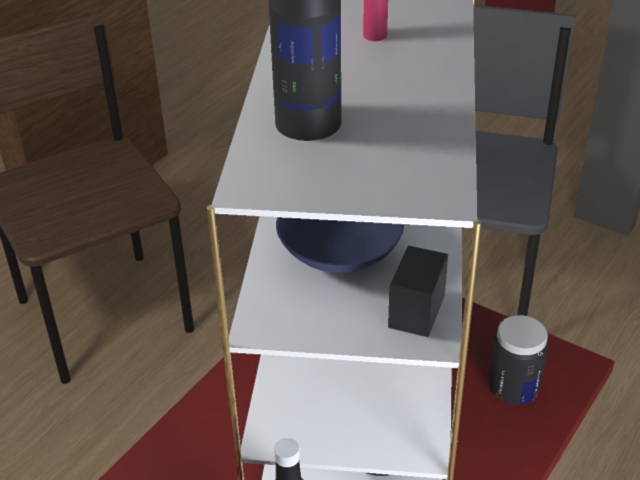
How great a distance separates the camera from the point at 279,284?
122.5 centimetres

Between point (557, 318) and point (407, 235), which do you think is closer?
point (407, 235)

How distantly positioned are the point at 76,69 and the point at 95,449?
1016 millimetres

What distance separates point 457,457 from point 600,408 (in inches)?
49.14

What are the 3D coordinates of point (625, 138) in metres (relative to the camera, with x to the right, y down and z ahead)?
(0.931, -0.309, 3.011)

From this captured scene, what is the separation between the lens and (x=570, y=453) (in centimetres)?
253.6

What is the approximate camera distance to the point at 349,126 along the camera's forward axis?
1.125 metres

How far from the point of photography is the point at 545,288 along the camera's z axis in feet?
9.907

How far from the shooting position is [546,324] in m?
2.899

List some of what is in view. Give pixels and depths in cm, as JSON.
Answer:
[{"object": "jar", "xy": [518, 360], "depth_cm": 153.8}]

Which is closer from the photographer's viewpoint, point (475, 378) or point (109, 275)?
point (475, 378)

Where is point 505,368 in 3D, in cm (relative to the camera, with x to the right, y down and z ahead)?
(29.3, 20.3, 156.2)

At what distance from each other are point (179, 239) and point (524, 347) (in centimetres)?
135.3

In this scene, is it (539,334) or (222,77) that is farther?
(222,77)

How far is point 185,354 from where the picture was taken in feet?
9.288

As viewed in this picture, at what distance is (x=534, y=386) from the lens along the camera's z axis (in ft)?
5.199

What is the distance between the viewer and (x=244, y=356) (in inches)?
67.08

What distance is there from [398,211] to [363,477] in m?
0.627
